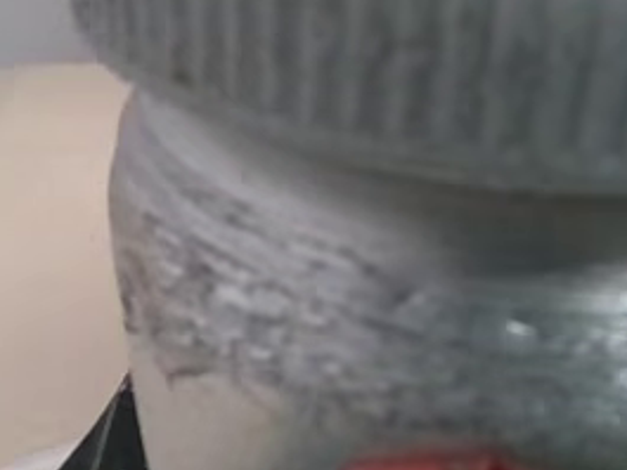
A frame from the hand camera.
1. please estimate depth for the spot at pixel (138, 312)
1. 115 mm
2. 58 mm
2. 58 mm
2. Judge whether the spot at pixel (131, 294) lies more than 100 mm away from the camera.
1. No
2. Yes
1. No
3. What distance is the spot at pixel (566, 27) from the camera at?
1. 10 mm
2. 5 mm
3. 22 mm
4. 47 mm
4. 47 mm
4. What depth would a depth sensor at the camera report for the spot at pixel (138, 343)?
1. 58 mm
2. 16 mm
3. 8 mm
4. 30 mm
1. 58 mm
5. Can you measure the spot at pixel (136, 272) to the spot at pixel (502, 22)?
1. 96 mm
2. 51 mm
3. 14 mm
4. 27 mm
4. 27 mm
